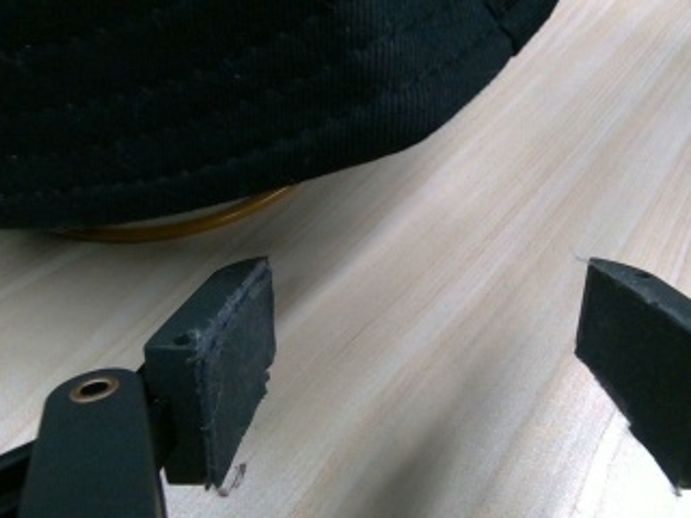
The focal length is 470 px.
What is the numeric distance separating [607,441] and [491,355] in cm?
4.3

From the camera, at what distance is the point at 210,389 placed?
0.231ft

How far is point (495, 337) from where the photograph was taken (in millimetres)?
158

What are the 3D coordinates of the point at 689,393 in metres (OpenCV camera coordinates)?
(0.053, 0.021, 0.067)

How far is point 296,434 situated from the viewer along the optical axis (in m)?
0.141

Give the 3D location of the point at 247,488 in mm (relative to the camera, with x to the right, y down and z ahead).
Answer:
(-27, 64, 133)

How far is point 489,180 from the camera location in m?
0.202

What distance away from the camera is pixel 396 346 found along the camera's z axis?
15.7 cm

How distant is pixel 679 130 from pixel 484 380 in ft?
0.583

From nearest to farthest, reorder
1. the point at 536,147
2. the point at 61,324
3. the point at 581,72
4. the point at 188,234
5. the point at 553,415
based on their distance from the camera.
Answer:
the point at 553,415, the point at 61,324, the point at 188,234, the point at 536,147, the point at 581,72

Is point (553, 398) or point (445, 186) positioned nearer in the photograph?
point (553, 398)

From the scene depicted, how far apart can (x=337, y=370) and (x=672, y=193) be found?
0.168m

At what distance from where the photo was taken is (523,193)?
7.78 inches

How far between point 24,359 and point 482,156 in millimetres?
191

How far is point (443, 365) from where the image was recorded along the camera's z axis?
0.153 meters

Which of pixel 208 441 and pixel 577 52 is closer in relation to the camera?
pixel 208 441

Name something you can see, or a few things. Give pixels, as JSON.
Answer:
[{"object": "brim", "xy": [197, 98]}]

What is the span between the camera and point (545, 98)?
23.7 centimetres
